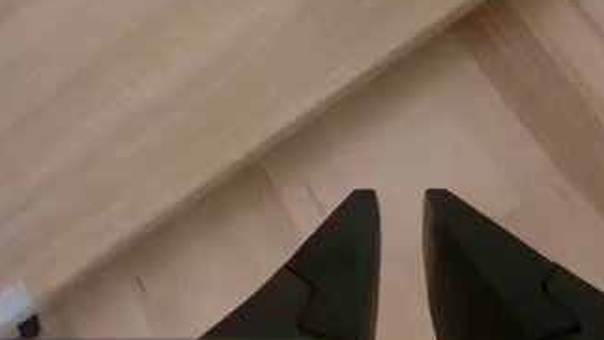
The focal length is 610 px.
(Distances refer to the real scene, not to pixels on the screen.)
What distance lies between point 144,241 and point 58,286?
48 millimetres

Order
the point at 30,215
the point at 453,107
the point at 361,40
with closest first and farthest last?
the point at 361,40, the point at 453,107, the point at 30,215

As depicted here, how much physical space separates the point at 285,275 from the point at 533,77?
0.22m

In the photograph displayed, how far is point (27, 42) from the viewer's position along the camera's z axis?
0.30 m

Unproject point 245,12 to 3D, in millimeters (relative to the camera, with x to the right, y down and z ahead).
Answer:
(-24, -69, 262)

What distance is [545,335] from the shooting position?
61 mm

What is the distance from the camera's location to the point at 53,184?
0.950ft

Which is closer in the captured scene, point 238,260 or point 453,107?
point 453,107

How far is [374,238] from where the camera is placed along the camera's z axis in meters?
0.09

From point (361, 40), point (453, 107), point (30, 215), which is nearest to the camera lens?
point (361, 40)

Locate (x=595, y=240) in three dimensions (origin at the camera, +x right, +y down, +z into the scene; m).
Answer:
(0.122, 0.029, 0.246)

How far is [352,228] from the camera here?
8.9cm

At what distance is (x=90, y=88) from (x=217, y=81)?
65 millimetres

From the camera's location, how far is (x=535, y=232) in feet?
0.84

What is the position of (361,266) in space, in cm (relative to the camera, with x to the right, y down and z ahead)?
(0.8, 1.2, 7.6)

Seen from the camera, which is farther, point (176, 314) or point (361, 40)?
point (176, 314)

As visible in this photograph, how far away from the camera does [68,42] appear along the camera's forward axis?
29.3 centimetres

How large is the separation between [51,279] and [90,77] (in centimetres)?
9.2

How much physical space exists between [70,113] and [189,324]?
11.6 centimetres

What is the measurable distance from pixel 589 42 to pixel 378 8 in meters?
0.10

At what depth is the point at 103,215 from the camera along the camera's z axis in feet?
0.92

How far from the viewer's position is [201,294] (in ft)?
1.01

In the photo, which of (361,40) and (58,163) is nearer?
(361,40)
